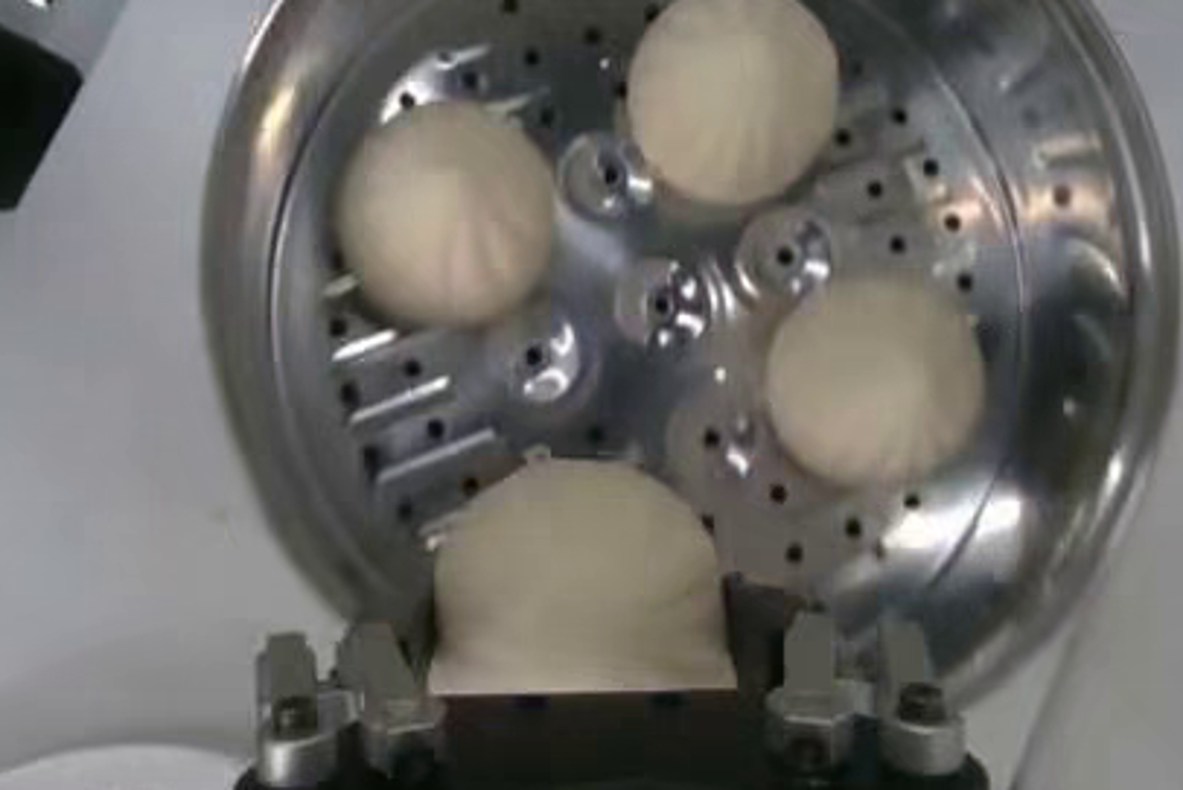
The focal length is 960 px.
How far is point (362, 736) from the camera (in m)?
0.157
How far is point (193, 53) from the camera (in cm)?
49.6
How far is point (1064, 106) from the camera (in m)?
0.319
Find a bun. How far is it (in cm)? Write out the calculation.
Position in the image: (575, 578)
Edge pixels: (436, 578), (718, 572)
Span in the image = √((718 - 436)² + (578 - 572)²) = 282 px
Actual span ≈ 6.9 cm
Distance from the camera = focal length · actual span / span in the image = 960 · 6.9 / 282 = 23.5 cm
